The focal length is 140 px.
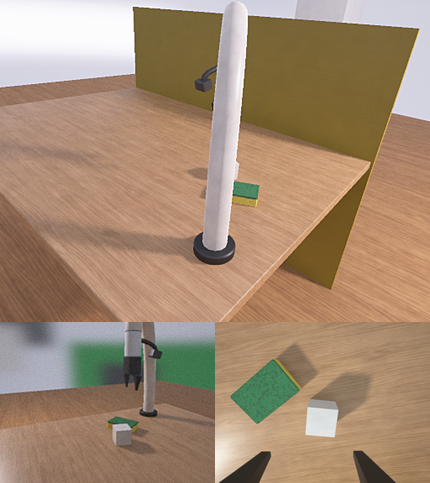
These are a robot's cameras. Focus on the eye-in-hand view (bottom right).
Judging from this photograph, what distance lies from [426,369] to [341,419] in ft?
0.65

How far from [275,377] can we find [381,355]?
0.21 m

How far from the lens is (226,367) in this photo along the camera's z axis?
0.895ft

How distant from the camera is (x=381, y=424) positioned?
1.022ft

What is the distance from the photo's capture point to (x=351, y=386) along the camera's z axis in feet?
0.94

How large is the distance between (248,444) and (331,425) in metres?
0.21

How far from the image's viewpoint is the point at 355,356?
270 mm

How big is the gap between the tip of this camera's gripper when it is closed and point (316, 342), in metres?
0.21

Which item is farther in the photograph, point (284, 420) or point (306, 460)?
point (306, 460)

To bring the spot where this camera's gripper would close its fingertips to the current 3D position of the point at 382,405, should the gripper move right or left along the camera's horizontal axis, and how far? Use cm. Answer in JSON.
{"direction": "right", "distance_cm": 13.8}

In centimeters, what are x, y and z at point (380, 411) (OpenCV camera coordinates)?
(12.5, 2.0, 30.3)

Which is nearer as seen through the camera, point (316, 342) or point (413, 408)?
point (316, 342)

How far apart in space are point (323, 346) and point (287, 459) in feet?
0.88

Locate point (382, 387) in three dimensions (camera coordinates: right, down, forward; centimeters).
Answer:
(12.4, -3.2, 28.8)

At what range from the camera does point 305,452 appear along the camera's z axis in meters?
0.33

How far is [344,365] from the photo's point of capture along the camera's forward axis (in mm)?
275

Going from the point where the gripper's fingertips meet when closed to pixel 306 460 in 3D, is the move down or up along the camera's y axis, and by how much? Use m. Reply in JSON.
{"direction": "down", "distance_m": 0.099}

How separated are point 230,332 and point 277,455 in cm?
27.1

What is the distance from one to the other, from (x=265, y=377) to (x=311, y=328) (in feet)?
0.40

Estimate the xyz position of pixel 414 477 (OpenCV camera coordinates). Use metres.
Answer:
(0.236, 0.191, 0.355)

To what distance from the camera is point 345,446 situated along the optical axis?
32.6 cm

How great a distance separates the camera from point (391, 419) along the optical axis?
0.31 m

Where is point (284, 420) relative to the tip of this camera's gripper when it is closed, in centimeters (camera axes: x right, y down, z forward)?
(-7.4, -0.2, 19.2)

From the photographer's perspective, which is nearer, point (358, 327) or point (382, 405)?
point (358, 327)

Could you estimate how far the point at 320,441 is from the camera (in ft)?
1.06
